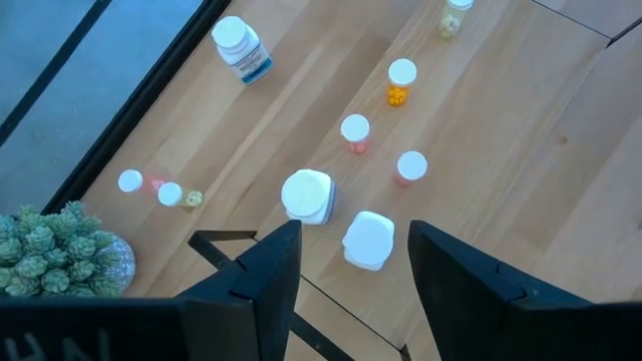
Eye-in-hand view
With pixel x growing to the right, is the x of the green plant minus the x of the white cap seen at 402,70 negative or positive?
negative
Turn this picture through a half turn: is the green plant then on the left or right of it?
right
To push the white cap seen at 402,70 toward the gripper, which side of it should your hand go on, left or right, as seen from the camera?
right
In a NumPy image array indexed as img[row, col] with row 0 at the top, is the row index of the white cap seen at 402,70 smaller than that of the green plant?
yes
